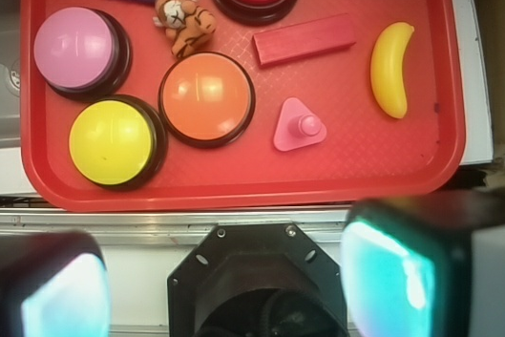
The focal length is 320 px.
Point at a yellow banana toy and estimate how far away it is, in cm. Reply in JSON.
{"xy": [391, 42], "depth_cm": 28.2}
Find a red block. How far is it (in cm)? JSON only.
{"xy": [292, 42], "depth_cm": 28.2}
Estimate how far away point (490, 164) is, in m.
0.298
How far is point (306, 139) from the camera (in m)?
0.282
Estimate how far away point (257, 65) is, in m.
0.296
